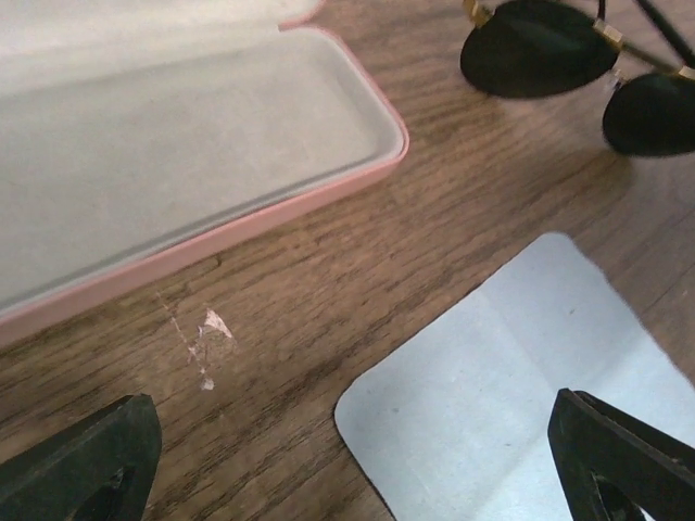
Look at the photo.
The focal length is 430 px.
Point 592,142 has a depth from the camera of 224 mm.
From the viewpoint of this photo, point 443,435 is 136 mm away.
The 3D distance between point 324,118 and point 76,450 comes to 137 mm.
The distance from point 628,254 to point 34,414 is 233 mm.
